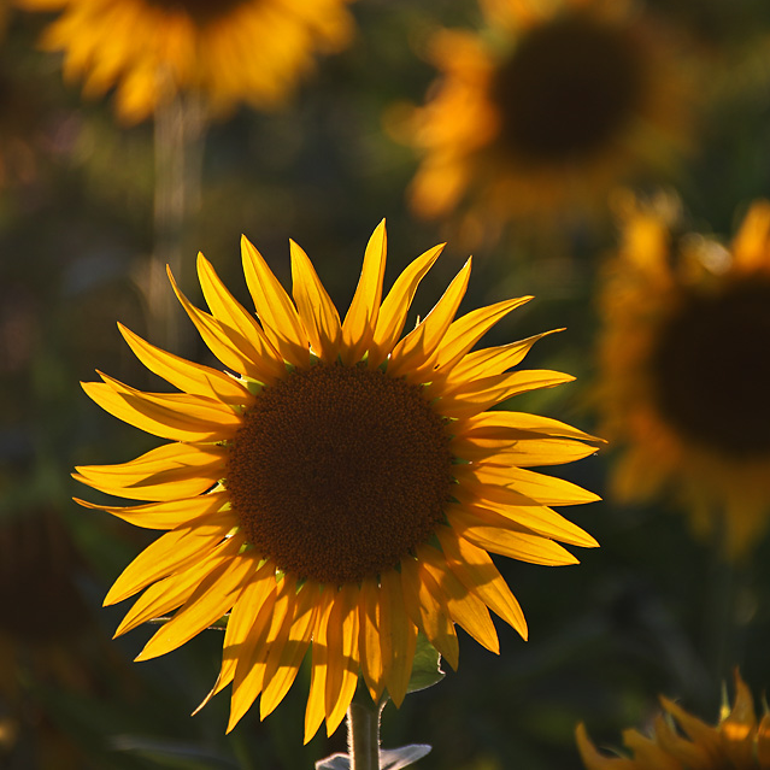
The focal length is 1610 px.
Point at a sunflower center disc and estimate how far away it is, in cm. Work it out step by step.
Pixel: (339, 471)
Opposite edges: (235, 512), (445, 433)
Size in the image = √((445 − 235)² + (512 − 433)²) = 224 px
Real size ≈ 7.6 cm
Distance = focal length × real size ÷ size in the image = 1610 × 7.6 ÷ 224 = 54.6 cm
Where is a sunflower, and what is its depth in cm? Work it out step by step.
Pixel: (338, 483)
Opposite edges: (106, 599), (569, 378)
Size in the image = √((569 − 106)² + (599 − 378)²) = 513 px
Real size ≈ 17.4 cm
Distance = focal length × real size ÷ size in the image = 1610 × 17.4 ÷ 513 = 54.6 cm
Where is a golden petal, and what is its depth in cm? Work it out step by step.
Pixel: (365, 299)
Opposite edges: (351, 363), (383, 221)
Size in the image = √((383 − 351)² + (363 − 221)²) = 146 px
Real size ≈ 4.9 cm
Distance = focal length × real size ÷ size in the image = 1610 × 4.9 ÷ 146 = 54.0 cm
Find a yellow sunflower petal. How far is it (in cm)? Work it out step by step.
Pixel: (251, 640)
Opposite edges: (228, 733), (265, 563)
Size in the image = √((265 − 228)² + (733 − 563)²) = 174 px
Real size ≈ 5.9 cm
Distance = focal length × real size ÷ size in the image = 1610 × 5.9 ÷ 174 = 54.6 cm
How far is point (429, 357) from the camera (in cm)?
54.4
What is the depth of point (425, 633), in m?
0.54
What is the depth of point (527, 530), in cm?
55.2
